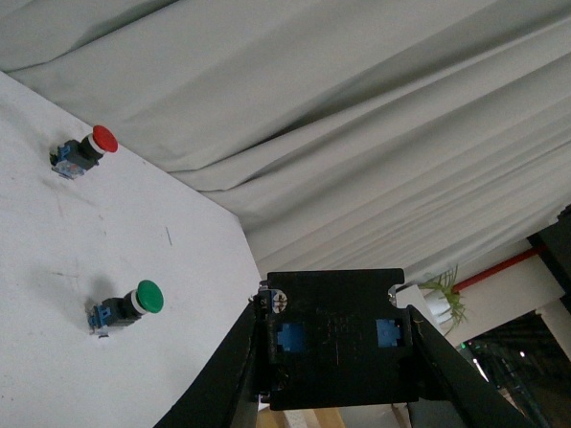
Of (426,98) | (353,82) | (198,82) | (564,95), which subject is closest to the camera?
(198,82)

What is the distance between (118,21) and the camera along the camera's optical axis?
0.456m

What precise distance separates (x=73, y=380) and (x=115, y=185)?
30.7 cm

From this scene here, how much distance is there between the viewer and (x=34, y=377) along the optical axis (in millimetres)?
328

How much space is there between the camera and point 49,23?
1.414 feet

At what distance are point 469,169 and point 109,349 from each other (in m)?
1.119

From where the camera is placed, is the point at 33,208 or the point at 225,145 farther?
the point at 225,145

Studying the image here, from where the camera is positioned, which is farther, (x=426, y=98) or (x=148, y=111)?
(x=426, y=98)

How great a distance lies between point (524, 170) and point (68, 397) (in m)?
1.535

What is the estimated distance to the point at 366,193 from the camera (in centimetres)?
103.7

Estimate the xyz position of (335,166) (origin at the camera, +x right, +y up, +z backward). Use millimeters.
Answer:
(123, 117, -937)

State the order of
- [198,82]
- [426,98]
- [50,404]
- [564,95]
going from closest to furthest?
[50,404] → [198,82] → [426,98] → [564,95]

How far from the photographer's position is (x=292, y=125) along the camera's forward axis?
2.518 ft

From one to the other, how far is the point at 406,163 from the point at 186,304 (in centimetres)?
66.8

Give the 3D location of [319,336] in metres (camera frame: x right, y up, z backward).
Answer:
(0.008, -0.027, -0.084)

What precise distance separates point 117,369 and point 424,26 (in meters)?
0.660

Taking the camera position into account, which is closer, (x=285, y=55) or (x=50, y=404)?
(x=50, y=404)

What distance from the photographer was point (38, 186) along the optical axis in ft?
1.445

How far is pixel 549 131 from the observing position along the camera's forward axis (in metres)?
1.171

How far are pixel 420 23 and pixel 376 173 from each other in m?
0.452

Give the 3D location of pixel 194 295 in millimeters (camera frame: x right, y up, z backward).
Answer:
(-154, -139, -651)

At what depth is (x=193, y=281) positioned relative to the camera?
667mm

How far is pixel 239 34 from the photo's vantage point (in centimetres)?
52.0
